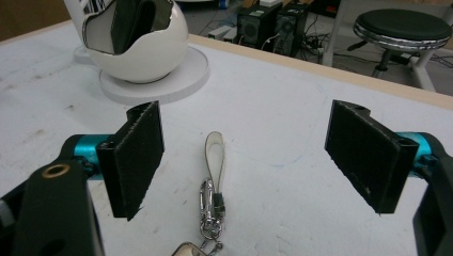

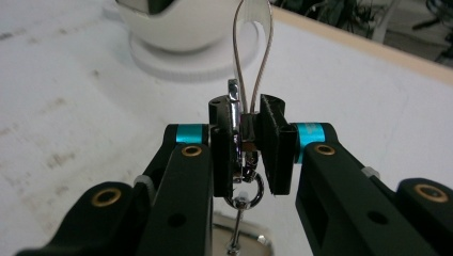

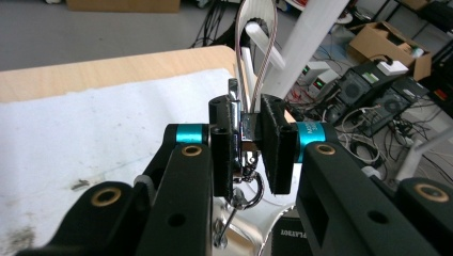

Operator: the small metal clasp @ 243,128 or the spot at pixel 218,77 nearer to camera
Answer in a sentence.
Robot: The small metal clasp @ 243,128 sits closer.
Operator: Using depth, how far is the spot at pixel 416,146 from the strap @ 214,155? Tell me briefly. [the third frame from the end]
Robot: Looks like 0.190 metres.
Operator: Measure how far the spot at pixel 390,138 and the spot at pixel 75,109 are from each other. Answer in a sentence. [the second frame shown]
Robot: It's about 0.304 metres.
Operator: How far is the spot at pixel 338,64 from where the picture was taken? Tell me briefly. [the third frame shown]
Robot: Close to 2.051 metres.
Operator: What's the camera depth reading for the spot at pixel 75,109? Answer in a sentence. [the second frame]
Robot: It's roughly 0.229 metres from the lens.
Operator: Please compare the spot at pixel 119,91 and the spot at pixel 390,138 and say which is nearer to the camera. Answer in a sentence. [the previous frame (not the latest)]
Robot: The spot at pixel 390,138 is in front.
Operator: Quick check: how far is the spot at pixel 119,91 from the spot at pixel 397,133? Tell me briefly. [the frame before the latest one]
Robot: approx 0.281 metres
